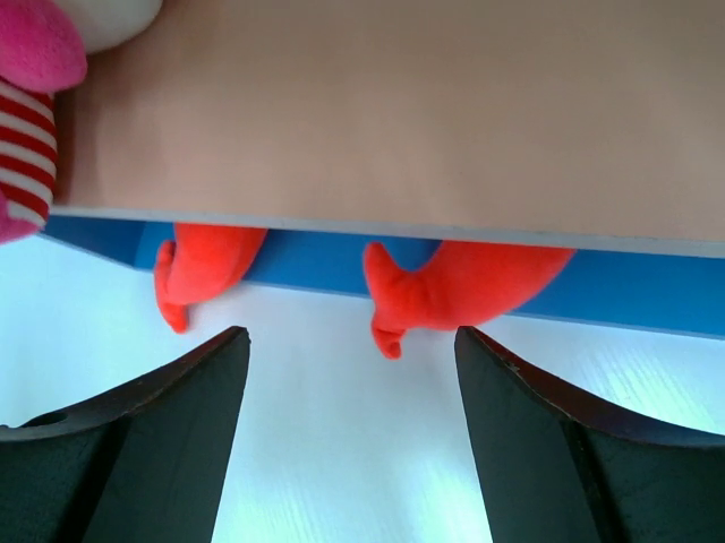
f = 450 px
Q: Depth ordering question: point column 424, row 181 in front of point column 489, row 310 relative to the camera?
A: yes
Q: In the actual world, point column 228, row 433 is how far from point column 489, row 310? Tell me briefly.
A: Roughly 13.6 centimetres.
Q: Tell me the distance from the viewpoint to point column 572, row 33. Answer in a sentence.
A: I'd estimate 14.2 centimetres.
